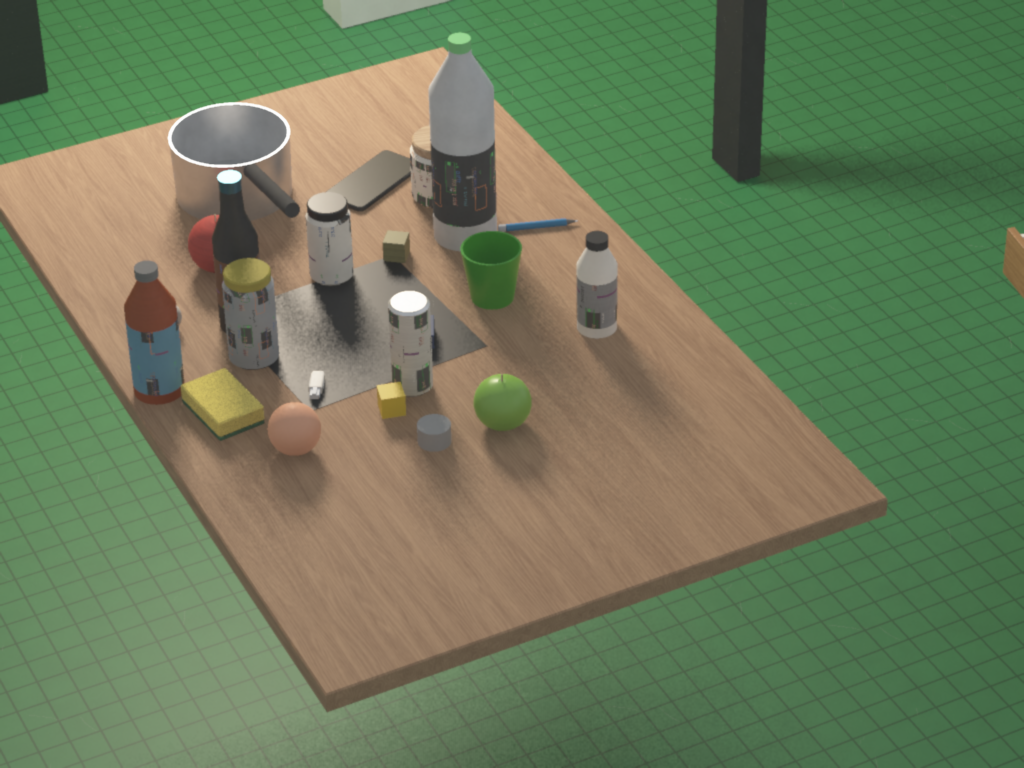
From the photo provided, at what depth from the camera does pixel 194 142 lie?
408.9 cm

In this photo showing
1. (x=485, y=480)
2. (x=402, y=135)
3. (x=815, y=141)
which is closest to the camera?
(x=485, y=480)

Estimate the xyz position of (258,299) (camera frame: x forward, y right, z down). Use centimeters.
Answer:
(365.5, -32.4, -10.8)

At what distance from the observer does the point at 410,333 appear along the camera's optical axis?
3608 mm

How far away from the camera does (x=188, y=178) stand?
398.3cm

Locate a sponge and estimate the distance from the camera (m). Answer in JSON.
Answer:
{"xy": [222, 404], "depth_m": 3.620}

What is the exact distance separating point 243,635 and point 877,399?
1.205m

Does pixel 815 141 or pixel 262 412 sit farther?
pixel 815 141

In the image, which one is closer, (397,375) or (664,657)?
(397,375)

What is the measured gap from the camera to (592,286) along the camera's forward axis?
3.722 meters

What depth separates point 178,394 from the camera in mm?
3677

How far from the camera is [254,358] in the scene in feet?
12.162

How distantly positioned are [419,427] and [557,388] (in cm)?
21.0

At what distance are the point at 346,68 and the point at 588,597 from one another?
269.7 centimetres

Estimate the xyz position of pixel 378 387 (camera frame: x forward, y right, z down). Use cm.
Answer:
(364.0, -17.0, 0.4)

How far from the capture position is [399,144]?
4166mm

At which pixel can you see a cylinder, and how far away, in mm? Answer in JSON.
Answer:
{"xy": [434, 432], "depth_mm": 3570}

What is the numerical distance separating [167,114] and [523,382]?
2302mm

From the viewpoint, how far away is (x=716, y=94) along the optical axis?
17.911ft
